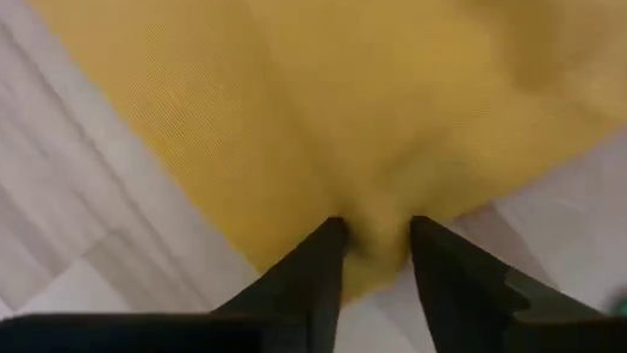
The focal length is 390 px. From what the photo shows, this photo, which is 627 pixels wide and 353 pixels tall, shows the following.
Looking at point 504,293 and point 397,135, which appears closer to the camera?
point 504,293

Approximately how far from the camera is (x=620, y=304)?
98 mm

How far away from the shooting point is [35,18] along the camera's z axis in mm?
100

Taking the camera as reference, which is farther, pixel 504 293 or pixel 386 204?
pixel 386 204

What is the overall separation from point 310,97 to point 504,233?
0.06 metres

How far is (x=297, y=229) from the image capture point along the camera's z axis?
10.8 centimetres

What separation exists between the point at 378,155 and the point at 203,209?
5.0 cm

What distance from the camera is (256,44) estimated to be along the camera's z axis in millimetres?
99

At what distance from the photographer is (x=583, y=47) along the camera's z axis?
87 millimetres

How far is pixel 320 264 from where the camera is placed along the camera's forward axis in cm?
7.4

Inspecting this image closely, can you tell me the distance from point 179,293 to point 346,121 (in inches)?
2.52

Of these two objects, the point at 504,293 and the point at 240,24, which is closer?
the point at 504,293

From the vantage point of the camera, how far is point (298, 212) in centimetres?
10.8

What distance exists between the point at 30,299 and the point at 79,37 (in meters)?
0.07

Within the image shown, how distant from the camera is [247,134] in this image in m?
0.10

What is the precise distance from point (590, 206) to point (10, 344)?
11.3 cm

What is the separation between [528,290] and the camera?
6.3 centimetres

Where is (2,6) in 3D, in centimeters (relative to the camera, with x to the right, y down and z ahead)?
(-7.7, -4.2, 9.9)

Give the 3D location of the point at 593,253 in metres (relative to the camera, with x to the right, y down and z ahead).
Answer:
(0.072, 0.020, 0.095)

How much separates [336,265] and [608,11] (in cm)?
8.6

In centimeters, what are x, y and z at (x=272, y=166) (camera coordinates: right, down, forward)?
(-1.1, -0.3, 10.4)
